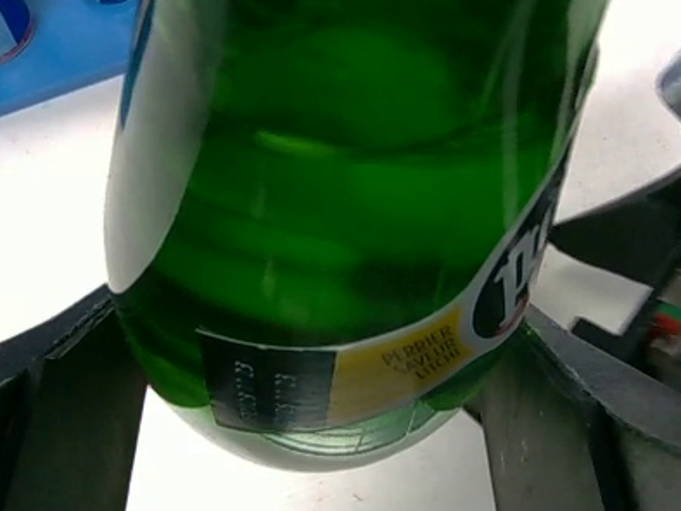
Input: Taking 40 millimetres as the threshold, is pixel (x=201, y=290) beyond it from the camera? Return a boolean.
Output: True
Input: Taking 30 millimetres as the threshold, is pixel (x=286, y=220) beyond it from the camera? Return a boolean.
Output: True
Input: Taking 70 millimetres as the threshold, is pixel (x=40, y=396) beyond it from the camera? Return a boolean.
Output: True
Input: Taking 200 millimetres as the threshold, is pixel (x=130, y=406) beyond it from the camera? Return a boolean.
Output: False
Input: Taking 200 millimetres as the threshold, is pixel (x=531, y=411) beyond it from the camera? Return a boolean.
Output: False
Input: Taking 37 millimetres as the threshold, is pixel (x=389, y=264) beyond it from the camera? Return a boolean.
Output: True
